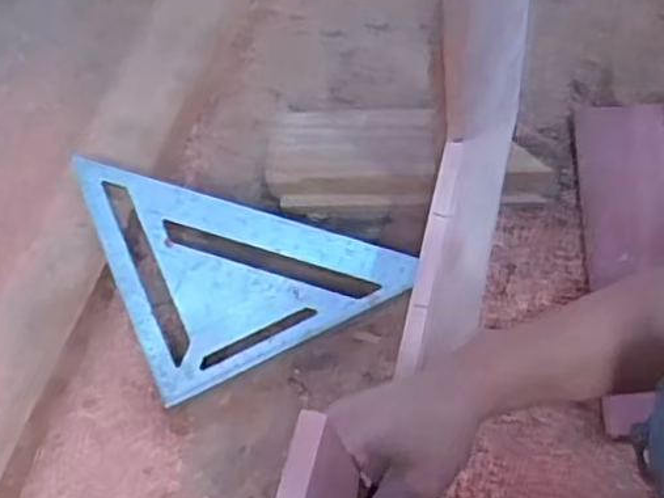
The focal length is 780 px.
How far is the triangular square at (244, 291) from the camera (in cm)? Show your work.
Edge pixels: (147, 367), (416, 258)
Actual size ≈ 29.8 cm
Apparent size = sqrt((416 - 147)^2 + (367 - 258)^2) = 290 px
Depth = focal length * actual size / apparent size = 780 * 29.8 / 290 = 80.2 cm
